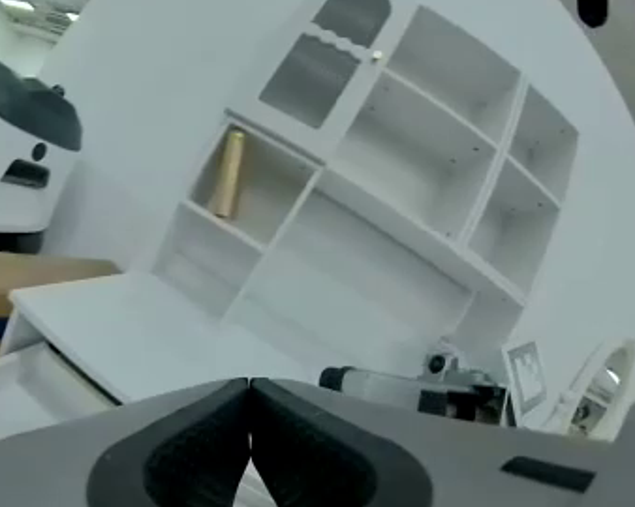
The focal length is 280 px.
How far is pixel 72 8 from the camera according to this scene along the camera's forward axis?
211.1 cm

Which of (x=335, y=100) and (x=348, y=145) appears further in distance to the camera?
(x=348, y=145)

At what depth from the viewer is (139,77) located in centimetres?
88.4

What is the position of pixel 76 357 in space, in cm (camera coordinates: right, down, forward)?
(-32.6, 15.4, 29.2)

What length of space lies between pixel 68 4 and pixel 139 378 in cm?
505.1

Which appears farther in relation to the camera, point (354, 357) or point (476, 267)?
point (354, 357)

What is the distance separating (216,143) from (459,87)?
3.098ft

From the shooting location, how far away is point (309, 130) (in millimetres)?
687

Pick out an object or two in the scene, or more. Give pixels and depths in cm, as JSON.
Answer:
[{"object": "gold roll", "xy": [232, 173], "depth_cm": 68.8}]

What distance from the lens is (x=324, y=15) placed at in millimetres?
699

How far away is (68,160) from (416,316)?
1.277 m

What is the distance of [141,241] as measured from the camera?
89.1 cm

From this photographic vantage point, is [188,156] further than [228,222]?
Yes

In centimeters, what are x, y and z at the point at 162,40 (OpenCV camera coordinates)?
(-60.2, -91.0, 89.1)

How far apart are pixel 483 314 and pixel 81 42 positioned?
203.4 centimetres

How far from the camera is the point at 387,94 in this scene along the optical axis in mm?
811

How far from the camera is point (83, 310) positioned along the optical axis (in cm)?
38.7

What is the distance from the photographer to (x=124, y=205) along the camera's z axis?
88.3 centimetres
